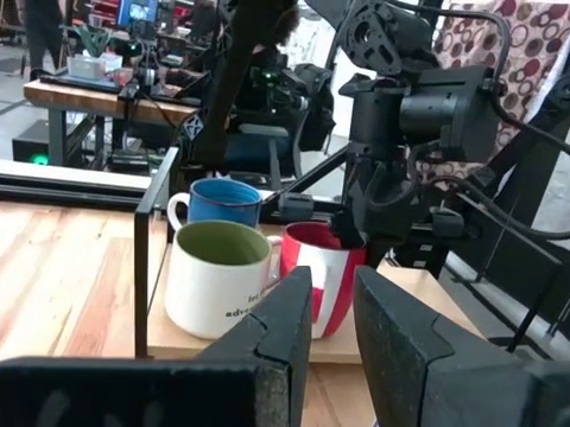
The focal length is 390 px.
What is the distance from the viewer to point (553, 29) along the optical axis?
2.085 m

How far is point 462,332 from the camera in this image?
0.066 metres

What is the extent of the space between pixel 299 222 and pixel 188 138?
0.347 m

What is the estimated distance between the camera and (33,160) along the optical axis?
1939 mm

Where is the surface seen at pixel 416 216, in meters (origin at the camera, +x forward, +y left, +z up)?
(0.333, -0.115, -0.003)

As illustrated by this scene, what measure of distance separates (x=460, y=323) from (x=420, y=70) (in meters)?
0.332

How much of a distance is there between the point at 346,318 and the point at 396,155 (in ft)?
0.685

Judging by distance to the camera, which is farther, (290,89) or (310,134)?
(310,134)

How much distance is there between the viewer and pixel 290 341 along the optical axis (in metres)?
0.064

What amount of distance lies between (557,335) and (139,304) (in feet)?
8.582

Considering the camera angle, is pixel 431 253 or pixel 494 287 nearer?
pixel 431 253

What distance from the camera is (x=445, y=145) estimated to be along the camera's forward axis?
0.302 metres

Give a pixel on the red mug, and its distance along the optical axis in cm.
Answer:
[322,291], 35.8 cm

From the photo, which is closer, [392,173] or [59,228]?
[392,173]

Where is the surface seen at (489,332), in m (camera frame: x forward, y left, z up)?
(2.112, -1.162, -0.677)

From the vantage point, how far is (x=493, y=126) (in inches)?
12.81

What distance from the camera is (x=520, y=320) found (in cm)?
227.9

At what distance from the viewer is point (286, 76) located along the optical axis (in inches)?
68.58
